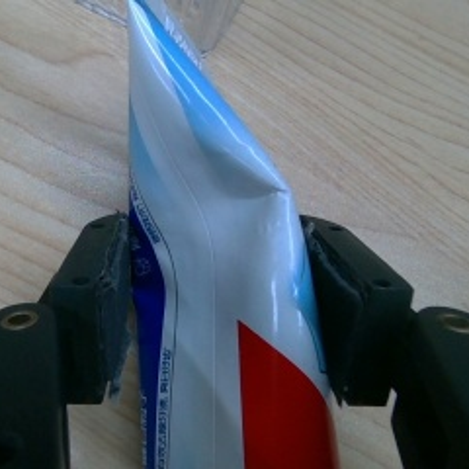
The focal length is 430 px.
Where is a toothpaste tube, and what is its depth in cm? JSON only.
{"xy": [233, 378], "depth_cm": 7.7}
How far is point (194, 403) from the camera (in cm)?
8.2
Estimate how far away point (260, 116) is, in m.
0.13
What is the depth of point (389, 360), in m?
0.07
